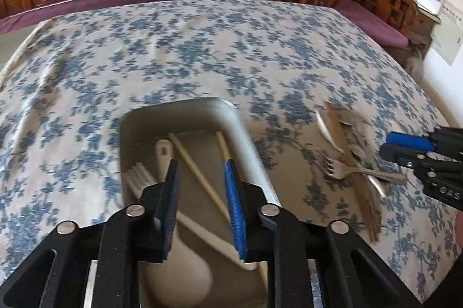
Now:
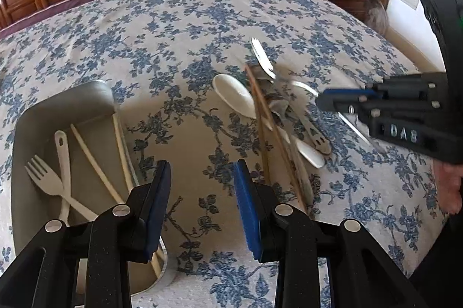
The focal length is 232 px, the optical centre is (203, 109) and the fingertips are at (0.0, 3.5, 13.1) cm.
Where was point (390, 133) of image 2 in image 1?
[439, 191]
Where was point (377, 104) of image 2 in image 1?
[432, 162]
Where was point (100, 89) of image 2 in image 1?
[220, 107]
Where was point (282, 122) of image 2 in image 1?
[361, 163]
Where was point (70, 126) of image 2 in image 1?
[169, 135]
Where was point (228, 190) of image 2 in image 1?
[321, 218]
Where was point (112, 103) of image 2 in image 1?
[223, 122]
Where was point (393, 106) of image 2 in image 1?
[444, 165]
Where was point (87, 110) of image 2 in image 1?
[195, 123]
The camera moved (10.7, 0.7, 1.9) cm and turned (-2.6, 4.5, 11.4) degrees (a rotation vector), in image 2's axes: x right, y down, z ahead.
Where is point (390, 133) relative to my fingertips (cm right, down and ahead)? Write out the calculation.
Same point in image 1: (439, 191)
Lens distortion: too large to triangulate
Estimated depth ~ 11.3 cm
Right of the camera ~ 12.1 cm
Down from the camera ~ 1.6 cm
From the fingertips = (right, down, depth) - fingertips = (12.1, 1.6, 11.3) - (0.0, 3.5, 13.1) = (12.1, -1.9, -1.8) cm
Would closing now pinch that exact spot? no
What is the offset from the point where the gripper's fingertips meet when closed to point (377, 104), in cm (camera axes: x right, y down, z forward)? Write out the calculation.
Same point in image 1: (432, 162)
Lens distortion: too large to triangulate
Estimated depth ~ 13.3 cm
Right of the camera ~ 12.6 cm
Down from the camera ~ -0.4 cm
From the fingertips = (right, down, depth) - fingertips = (12.6, -0.4, 13.3) - (0.0, 3.5, 13.1) = (12.6, -3.9, 0.2) cm
Would closing now pinch that exact spot? no
